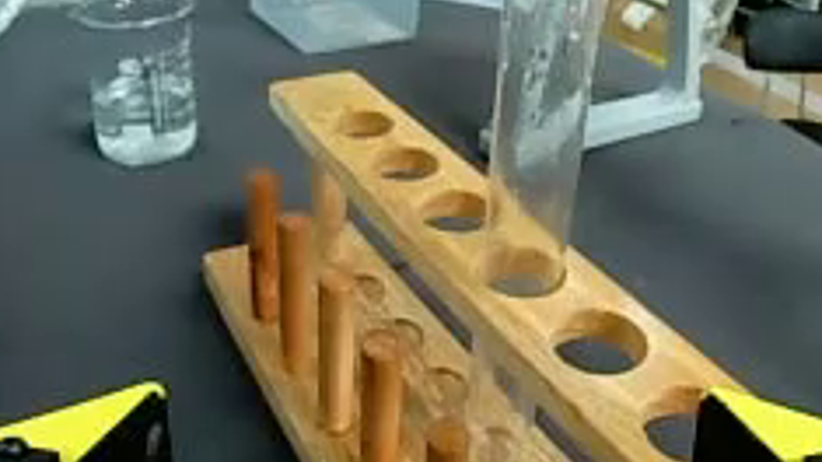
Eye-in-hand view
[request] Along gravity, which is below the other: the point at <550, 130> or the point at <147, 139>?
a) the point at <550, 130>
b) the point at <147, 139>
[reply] b
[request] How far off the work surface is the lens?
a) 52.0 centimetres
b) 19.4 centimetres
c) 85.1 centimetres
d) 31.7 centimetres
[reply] b
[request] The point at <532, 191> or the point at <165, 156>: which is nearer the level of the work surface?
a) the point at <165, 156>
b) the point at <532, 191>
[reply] a
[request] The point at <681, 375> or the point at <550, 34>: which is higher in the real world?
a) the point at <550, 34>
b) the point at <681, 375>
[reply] a
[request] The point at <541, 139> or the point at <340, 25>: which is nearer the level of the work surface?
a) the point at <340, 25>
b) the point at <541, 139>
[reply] a
